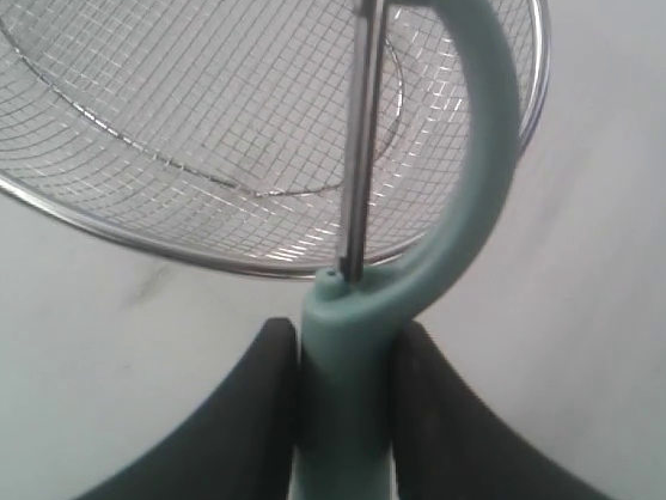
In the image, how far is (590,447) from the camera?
263 millimetres

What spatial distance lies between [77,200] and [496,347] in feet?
0.66

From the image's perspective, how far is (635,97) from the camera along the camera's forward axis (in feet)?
0.96

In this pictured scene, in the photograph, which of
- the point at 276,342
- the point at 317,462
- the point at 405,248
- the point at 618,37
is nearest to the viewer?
the point at 317,462

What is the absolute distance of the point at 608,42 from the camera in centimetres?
29.5

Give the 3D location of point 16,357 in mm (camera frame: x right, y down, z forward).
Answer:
(-134, 45, 257)

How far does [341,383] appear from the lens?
92 mm

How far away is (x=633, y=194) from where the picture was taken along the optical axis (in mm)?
284

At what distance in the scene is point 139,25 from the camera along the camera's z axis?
0.28 meters

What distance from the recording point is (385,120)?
0.911 ft

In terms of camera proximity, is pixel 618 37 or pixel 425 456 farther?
pixel 618 37

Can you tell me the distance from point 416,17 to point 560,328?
0.540 feet

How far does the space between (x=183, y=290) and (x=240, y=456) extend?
7.87 inches

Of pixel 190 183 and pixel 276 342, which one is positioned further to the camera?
pixel 190 183

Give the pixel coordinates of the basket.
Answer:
(178, 102)

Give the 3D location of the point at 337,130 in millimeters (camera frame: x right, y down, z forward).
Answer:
(2, -57, 278)

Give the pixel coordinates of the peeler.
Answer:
[488,115]

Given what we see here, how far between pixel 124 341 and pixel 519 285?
0.585 feet

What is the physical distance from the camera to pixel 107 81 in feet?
0.91
